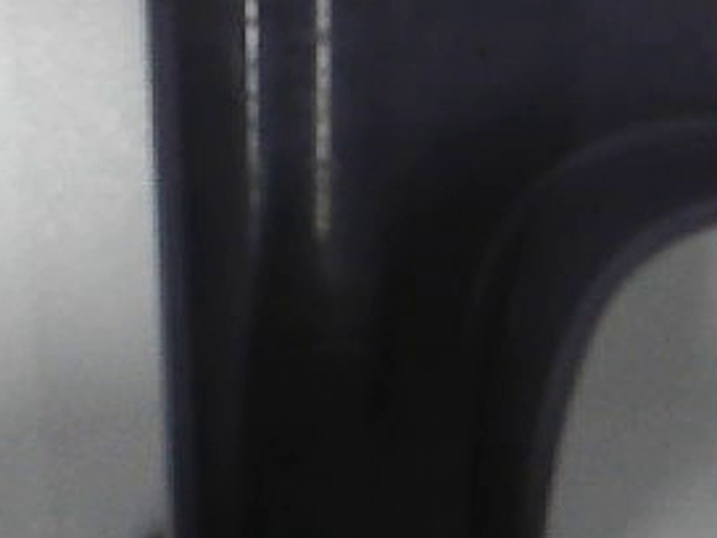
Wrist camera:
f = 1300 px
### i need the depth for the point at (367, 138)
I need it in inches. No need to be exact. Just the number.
5

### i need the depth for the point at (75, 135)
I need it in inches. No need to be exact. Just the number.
4

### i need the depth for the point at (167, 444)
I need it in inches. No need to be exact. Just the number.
5

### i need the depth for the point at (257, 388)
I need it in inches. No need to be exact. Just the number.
5

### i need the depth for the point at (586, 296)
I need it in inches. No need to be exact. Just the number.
5

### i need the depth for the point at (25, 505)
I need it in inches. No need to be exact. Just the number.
5

